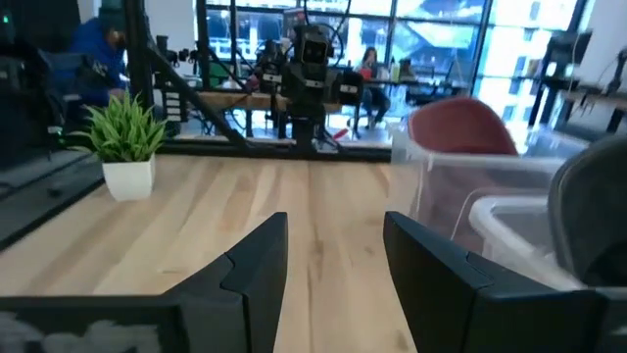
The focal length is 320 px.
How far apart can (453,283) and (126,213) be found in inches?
20.62

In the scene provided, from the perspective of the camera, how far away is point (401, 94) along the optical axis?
3.610 meters

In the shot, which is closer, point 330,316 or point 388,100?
point 330,316

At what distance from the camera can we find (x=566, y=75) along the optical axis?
10.702ft

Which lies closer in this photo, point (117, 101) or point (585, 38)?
point (117, 101)

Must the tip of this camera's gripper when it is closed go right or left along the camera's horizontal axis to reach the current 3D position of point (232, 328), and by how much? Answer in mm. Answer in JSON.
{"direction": "left", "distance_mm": 24}

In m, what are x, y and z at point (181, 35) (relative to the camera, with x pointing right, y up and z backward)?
(-1.101, 1.194, -2.661)

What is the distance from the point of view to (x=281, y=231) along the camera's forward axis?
0.089 meters

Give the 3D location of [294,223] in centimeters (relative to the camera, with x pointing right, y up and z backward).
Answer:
(-2.8, -6.9, -48.8)

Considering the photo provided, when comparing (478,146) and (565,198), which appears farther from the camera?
(478,146)

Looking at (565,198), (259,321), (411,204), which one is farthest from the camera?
(411,204)

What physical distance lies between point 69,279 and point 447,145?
0.522 meters

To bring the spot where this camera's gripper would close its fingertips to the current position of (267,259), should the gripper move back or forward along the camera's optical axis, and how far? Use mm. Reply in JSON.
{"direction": "back", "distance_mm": 36}

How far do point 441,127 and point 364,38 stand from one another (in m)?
3.305

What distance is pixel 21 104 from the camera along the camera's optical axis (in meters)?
0.638

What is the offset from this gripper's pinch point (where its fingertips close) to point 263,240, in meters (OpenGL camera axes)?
(-0.023, 0.002, 0.027)

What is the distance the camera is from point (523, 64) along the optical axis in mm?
3532

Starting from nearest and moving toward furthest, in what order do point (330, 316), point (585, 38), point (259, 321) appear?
1. point (259, 321)
2. point (330, 316)
3. point (585, 38)

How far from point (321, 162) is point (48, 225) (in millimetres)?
520

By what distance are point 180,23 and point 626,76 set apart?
12.583ft

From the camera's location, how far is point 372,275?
37.9 cm

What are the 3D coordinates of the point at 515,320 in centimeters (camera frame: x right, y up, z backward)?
(3.1, -2.2, -4.8)

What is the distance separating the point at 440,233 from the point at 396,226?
34.4cm

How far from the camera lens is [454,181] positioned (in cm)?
35.1

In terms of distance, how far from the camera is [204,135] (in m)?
0.846

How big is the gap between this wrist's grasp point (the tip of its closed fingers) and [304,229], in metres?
0.367

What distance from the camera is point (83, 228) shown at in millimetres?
436
